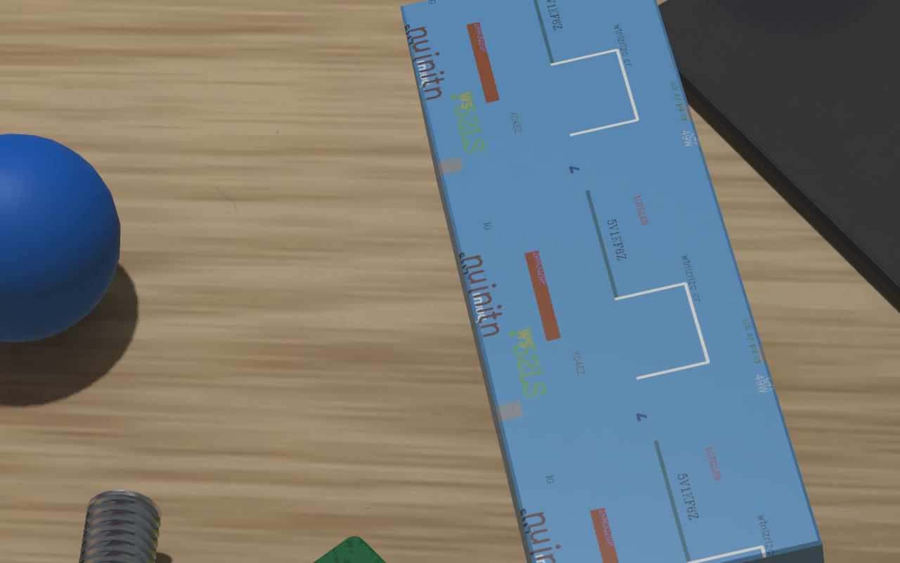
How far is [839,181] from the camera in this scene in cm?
98.5

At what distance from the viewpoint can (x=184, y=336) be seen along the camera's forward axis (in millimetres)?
993

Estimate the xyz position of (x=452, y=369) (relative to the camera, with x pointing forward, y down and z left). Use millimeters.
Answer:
(973, 24, -1)

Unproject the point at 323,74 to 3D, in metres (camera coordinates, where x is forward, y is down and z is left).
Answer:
(1.049, -0.060, 0.037)

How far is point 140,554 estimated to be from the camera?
0.922 meters

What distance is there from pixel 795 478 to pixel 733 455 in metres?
0.016

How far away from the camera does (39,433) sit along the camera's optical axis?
3.208ft

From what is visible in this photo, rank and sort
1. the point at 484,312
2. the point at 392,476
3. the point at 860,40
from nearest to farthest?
the point at 484,312 → the point at 392,476 → the point at 860,40

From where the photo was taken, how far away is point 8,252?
3.143 feet

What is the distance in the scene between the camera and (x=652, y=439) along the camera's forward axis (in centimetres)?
85.6

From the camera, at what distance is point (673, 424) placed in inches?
33.80

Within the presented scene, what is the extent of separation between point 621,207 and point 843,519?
0.100m

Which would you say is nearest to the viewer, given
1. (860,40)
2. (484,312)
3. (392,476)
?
(484,312)

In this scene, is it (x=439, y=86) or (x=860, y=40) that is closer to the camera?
(x=439, y=86)

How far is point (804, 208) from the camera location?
0.986 meters

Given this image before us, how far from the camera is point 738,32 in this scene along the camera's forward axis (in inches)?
40.40

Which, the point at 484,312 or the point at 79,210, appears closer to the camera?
the point at 484,312

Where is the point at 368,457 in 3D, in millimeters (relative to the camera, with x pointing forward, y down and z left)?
(957, 47, 22)

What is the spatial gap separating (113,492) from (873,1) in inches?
10.42

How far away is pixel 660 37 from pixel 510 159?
55 mm

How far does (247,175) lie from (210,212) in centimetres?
1.6

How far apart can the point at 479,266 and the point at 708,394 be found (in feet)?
0.235
